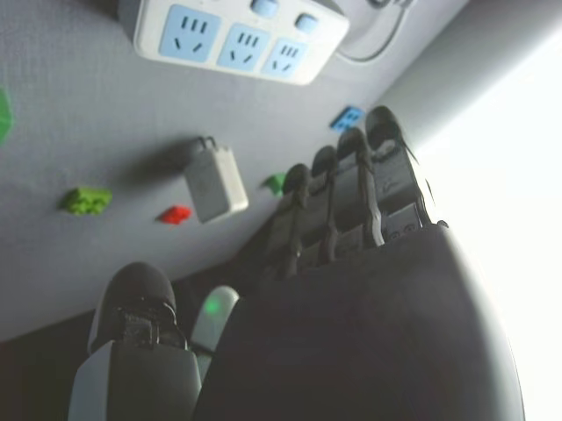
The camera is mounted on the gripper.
Along the camera's viewing axis, the spot at pixel (525, 266) is 54.6 centimetres out.
The actual distance between the spot at pixel (516, 224) and the spot at pixel (201, 165) is close to 54.8 centimetres.
The spot at pixel (414, 15) lies at roughly 33.8 centimetres from the camera.
The difference in camera distance, the spot at pixel (516, 224) minus the spot at pixel (155, 177), is 15.3 centimetres.
Seen from the camera, the spot at pixel (55, 284) lies further off than the spot at pixel (27, 38) by about 31.1 centimetres.
A straight line from the spot at pixel (27, 38) to the spot at pixel (55, 284) would be 45.3 centimetres long.
